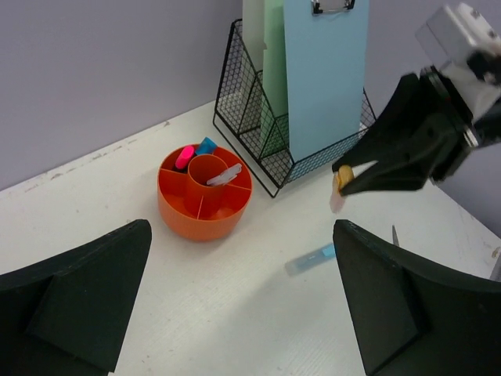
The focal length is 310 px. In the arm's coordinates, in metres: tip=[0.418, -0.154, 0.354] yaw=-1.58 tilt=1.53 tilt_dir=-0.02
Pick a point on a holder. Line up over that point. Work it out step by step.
Holder: pixel (223, 207)
Spot straight below the gripper: (188, 350)
Error right in the picture ≈ 0.030 m
Error up in the picture ≈ 0.215 m
Picture right, in the arm's axes = (cos(yaw), sin(yaw)) = (cos(-1.58), sin(-1.58)) = (-0.009, -1.000)
Picture up, in the arm's axes = (-sin(yaw), cos(yaw)) = (1.000, -0.009)
Move = error right · picture right + error up · picture up = 0.030 · (-0.009, -1.000) + 0.215 · (1.000, -0.009) = (0.215, -0.032) m
Goal = tip + move = (0.418, -0.154) + (0.215, -0.032) = (0.633, -0.186) m
Distance to move = √(0.215² + (-0.032)²) = 0.217 m
Already lined up (within 0.02 m)? 0.217 ≥ 0.02, so no
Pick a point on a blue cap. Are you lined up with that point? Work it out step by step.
Blue cap: pixel (207, 146)
Spot straight below the gripper: (188, 350)
Error right in the picture ≈ -0.011 m (as if seen from straight overhead; perspective puts the point's pixel right of the landing spot)
Error up in the picture ≈ 0.282 m
Picture right, in the arm's axes = (cos(yaw), sin(yaw)) = (cos(-1.58), sin(-1.58)) = (-0.009, -1.000)
Picture up, in the arm's axes = (-sin(yaw), cos(yaw)) = (1.000, -0.009)
Move = error right · picture right + error up · picture up = -0.011 · (-0.009, -1.000) + 0.282 · (1.000, -0.009) = (0.282, 0.008) m
Goal = tip + move = (0.418, -0.154) + (0.282, 0.008) = (0.700, -0.146) m
Distance to move = √(0.282² + 0.008²) = 0.282 m
Lined up (within 0.02 m)? 0.282 ≥ 0.02, so no
